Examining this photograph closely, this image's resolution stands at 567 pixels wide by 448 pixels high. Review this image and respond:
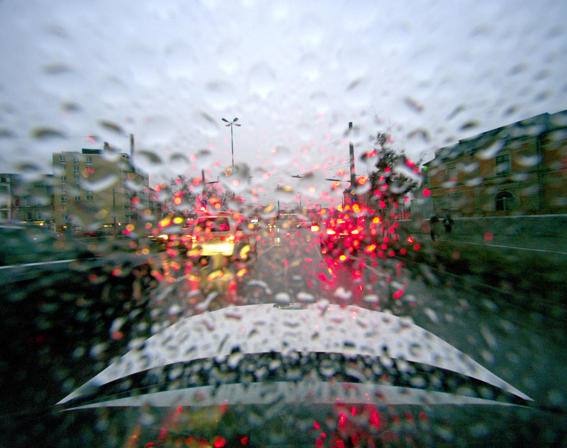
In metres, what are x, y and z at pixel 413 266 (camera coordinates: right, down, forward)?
(4.27, 1.48, 7.18)

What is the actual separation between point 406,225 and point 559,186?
1882cm

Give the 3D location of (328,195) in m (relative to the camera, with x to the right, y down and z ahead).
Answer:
(3.91, -2.62, 20.28)

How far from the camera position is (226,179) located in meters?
19.2

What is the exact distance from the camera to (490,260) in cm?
512

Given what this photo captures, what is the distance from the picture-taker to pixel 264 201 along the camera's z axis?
20111 millimetres

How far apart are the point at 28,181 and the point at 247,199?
2974 inches

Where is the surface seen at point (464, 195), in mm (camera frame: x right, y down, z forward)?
(27159, -4092, 32545)

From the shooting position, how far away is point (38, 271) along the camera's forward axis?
2250mm

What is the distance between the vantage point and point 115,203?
200 ft

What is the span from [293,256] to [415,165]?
7.50m

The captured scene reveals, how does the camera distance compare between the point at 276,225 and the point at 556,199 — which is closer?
the point at 556,199

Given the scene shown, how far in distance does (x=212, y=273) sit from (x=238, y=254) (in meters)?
1.24

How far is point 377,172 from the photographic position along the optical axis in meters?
10.6

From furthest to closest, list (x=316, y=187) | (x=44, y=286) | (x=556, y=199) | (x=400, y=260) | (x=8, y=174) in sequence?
(x=8, y=174) → (x=556, y=199) → (x=316, y=187) → (x=400, y=260) → (x=44, y=286)

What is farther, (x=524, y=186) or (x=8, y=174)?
(x=8, y=174)

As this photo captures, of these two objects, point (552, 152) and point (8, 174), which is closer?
point (552, 152)

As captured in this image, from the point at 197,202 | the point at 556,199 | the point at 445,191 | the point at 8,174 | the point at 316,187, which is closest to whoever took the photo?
the point at 197,202

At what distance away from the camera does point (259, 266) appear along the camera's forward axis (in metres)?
7.85

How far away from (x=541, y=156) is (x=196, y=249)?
39.1 metres

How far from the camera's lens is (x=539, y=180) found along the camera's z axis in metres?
25.3

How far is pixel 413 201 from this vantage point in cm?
3072

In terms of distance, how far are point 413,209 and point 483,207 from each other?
942 centimetres
